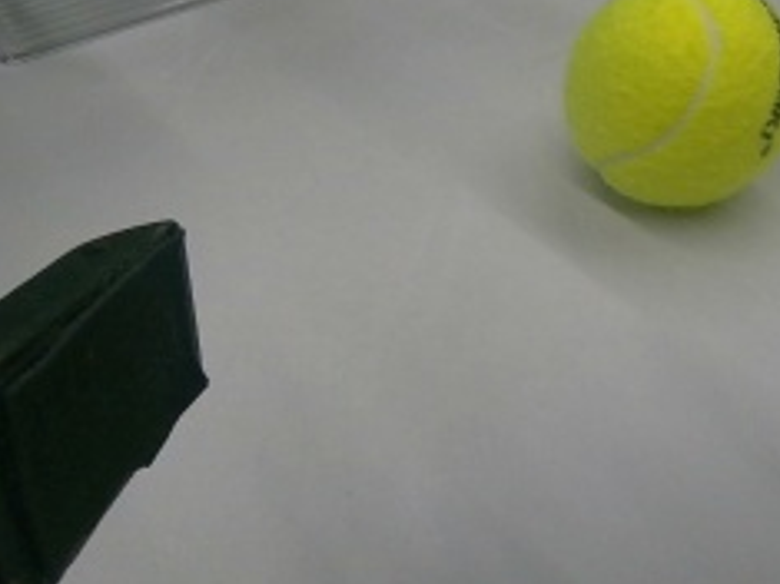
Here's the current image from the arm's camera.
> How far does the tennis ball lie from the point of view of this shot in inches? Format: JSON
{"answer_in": 7.0}
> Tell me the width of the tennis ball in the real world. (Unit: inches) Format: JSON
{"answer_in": 2.4}
